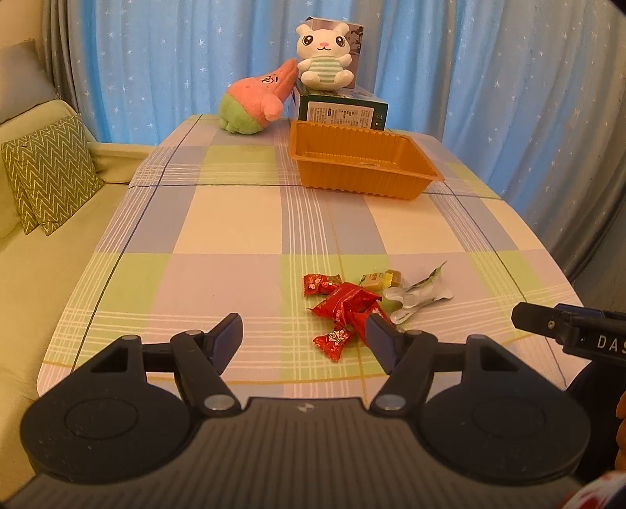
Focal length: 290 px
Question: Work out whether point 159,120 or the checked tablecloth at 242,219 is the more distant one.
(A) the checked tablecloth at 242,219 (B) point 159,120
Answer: (B) point 159,120

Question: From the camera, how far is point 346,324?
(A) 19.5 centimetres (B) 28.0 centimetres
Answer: (B) 28.0 centimetres

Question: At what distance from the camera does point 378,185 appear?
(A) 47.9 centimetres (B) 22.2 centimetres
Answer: (A) 47.9 centimetres

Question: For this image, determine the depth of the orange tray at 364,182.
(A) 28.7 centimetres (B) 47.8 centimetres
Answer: (B) 47.8 centimetres

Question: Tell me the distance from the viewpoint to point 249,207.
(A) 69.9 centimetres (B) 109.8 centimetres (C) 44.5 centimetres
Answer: (C) 44.5 centimetres

